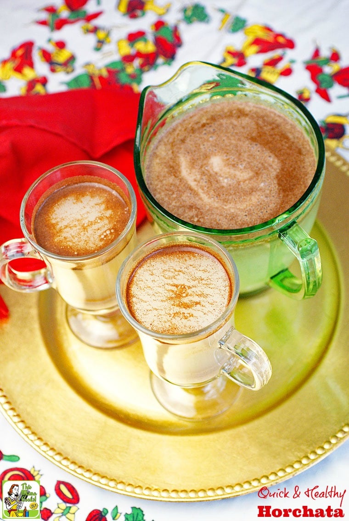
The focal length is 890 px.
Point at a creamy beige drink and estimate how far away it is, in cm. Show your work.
Location: (228, 165)
Endpoints: (144, 172), (314, 157)
Size in the image = sqrt((314 - 144)^2 + (172 - 157)^2) = 171 px
Actual size: about 11.9 cm
Distance from the camera = focal length * actual size / size in the image = 890 * 11.9 / 171 = 61.9 cm
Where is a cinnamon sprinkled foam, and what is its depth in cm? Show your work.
Location: (178, 290)
Endpoints: (127, 300), (229, 278)
Size in the image = sqrt((229 - 127)^2 + (300 - 278)^2) = 104 px
Actual size: about 6.5 cm
Distance from the camera = focal length * actual size / size in the image = 890 * 6.5 / 104 = 55.6 cm
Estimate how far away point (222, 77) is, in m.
0.636
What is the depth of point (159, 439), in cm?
59.5
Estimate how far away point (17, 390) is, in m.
0.621
